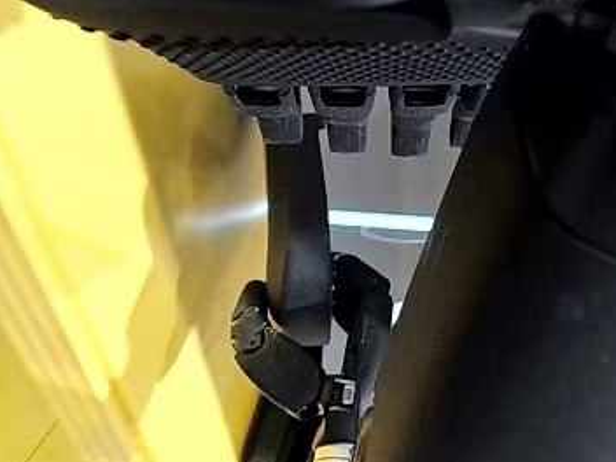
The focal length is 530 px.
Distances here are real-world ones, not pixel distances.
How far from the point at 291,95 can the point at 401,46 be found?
0.054 meters

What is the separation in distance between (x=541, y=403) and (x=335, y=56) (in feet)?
0.188

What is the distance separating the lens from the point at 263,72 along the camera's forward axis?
0.092 m

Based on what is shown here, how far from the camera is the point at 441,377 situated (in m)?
0.074

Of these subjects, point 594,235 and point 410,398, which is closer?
point 594,235

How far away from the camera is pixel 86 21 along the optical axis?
69 mm

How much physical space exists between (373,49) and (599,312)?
47 millimetres

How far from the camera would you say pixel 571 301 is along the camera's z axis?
5.8cm

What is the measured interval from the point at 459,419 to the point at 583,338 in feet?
0.073

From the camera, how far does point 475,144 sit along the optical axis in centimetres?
6.4

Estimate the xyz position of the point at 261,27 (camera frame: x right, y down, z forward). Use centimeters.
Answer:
(-0.6, -2.5, 6.5)

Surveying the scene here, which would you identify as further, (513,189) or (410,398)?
(410,398)

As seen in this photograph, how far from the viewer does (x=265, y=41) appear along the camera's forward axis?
0.075 metres

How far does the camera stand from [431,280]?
0.075 metres

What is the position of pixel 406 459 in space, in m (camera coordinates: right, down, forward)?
(0.016, 0.036, 0.085)

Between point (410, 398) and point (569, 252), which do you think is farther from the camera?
point (410, 398)

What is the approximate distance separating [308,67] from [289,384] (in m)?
0.323

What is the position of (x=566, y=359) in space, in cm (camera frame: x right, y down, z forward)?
(3.1, 1.6, 6.2)

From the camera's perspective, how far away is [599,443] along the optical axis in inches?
2.65

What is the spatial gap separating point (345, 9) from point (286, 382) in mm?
349

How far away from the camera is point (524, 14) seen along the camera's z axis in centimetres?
5.5
